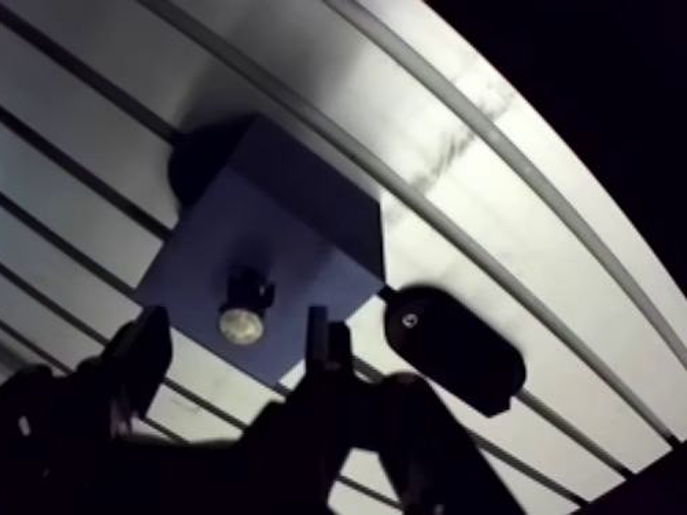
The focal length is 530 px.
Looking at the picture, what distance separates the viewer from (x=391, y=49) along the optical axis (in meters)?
0.22

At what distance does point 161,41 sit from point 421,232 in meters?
0.16

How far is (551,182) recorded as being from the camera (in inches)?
9.78

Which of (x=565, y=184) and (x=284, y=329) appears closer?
(x=284, y=329)

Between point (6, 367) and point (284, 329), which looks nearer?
point (284, 329)

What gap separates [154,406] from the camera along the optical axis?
1.128 ft

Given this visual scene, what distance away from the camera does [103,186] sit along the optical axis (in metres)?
0.26

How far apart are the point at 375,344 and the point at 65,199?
0.20 meters

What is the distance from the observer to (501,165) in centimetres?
24.4

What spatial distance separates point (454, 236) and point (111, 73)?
0.631ft

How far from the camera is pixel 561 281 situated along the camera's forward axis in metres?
0.28

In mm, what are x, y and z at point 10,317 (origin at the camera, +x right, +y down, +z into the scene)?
(-229, 40, 308)

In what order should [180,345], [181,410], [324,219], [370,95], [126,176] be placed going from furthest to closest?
[181,410] > [180,345] > [126,176] > [370,95] > [324,219]

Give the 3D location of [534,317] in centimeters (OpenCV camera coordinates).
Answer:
(11.1, 3.4, 29.2)

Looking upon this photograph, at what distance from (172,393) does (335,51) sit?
245 mm

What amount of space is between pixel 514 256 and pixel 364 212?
0.09 m

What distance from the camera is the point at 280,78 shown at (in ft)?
0.74

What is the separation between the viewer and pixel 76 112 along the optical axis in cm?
23.5

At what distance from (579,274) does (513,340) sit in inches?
2.23

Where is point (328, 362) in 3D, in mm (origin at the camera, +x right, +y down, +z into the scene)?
(-4, 27, 135)

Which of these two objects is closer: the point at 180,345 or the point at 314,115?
the point at 314,115

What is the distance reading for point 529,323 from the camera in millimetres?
293

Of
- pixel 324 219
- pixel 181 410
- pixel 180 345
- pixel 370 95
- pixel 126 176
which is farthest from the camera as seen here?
pixel 181 410
